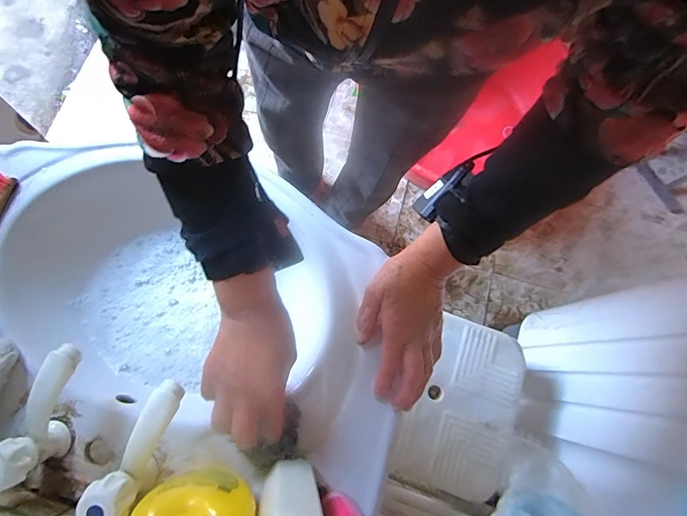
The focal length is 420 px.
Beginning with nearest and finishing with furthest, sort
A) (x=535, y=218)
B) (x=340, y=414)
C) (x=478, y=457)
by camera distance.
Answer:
(x=535, y=218)
(x=340, y=414)
(x=478, y=457)

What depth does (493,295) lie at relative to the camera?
1289 millimetres

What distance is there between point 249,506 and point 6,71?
5.741 ft

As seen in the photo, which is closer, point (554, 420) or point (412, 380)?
point (412, 380)

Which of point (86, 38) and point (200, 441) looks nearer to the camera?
point (200, 441)

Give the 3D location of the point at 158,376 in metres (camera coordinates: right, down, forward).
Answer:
(-0.225, 0.143, 0.496)

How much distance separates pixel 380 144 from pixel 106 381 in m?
0.53

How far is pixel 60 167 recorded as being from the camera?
0.48 metres

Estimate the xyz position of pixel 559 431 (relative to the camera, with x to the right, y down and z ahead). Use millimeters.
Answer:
(364, 293, 761)

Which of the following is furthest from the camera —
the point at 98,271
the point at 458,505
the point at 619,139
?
the point at 458,505

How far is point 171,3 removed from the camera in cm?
24.3

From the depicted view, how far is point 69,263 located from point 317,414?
0.37 meters

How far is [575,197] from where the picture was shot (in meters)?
0.39

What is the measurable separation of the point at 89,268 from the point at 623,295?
0.85 metres

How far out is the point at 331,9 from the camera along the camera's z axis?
212 millimetres

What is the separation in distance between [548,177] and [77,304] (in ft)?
1.86

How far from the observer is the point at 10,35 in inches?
55.58

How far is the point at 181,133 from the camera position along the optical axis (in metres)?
0.31

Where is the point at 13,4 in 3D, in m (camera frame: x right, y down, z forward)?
(-1.237, -0.948, 1.430)

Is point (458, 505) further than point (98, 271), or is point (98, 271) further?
point (458, 505)

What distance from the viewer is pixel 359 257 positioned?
19.14 inches

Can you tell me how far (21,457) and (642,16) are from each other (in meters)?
0.56

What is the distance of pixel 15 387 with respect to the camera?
16.88 inches
